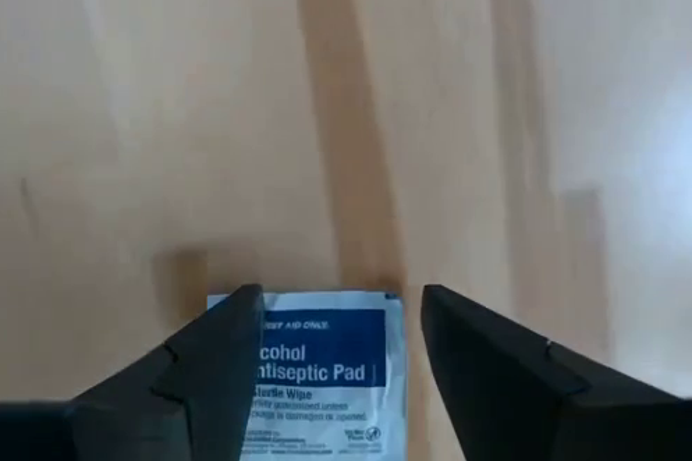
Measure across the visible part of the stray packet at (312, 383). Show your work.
Actual span ~ 3.2 cm
Opposite edges: (256, 383), (404, 383)
Apparent span = 404 - 256 = 148 px
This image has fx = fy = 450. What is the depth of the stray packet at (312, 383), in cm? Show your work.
Distance from the camera = focal length * actual span / apparent span = 450 * 3.2 / 148 = 9.7 cm
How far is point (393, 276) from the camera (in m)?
0.104
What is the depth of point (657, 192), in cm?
10.8
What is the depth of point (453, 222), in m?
0.103
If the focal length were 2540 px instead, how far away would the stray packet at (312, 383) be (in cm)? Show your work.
Distance from the camera = focal length * actual span / apparent span = 2540 * 3.2 / 148 = 54.9 cm
